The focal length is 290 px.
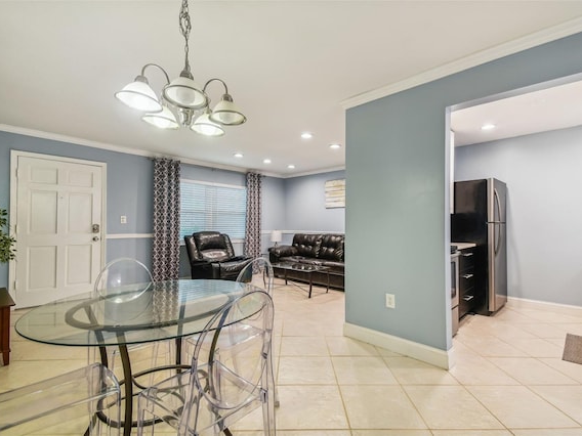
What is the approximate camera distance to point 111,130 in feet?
12.5

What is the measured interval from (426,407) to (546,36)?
2.43 meters

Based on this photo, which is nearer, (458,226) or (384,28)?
(384,28)

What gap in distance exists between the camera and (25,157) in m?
3.83

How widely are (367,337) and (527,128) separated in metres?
3.28

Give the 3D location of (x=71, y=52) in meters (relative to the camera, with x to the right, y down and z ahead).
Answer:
(-1.54, -1.16, 2.06)

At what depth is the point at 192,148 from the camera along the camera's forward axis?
477 centimetres

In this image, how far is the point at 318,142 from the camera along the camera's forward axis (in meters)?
4.32

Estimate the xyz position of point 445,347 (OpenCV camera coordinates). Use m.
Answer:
(1.20, 1.01, 2.17)

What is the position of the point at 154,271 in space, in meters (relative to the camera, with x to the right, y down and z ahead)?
(-2.29, 0.90, 4.88)

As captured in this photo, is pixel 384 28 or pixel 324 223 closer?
pixel 384 28

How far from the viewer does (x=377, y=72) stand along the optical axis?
226 centimetres

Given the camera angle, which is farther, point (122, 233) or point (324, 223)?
point (324, 223)

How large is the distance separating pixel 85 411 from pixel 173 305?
2.00 ft

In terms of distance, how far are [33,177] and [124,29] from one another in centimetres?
324

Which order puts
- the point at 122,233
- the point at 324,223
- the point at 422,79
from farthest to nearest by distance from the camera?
the point at 324,223 → the point at 122,233 → the point at 422,79

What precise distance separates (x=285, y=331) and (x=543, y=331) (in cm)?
269

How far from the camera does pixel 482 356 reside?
92.8 inches

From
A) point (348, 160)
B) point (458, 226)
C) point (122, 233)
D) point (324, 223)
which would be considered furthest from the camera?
point (324, 223)

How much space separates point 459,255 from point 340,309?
1600mm

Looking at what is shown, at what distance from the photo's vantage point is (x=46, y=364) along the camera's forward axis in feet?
7.75

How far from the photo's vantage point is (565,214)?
11.2ft

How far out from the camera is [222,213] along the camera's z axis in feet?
20.1
